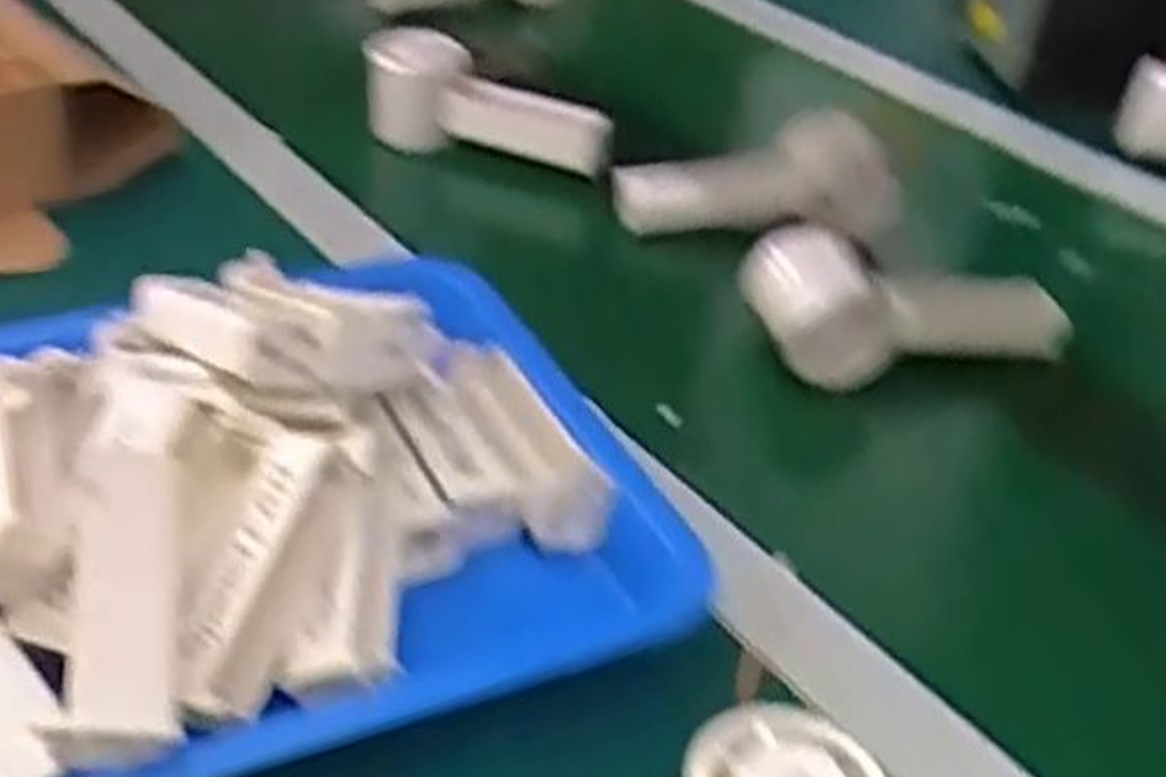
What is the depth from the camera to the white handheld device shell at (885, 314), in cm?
66.2
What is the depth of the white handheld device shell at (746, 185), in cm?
76.3
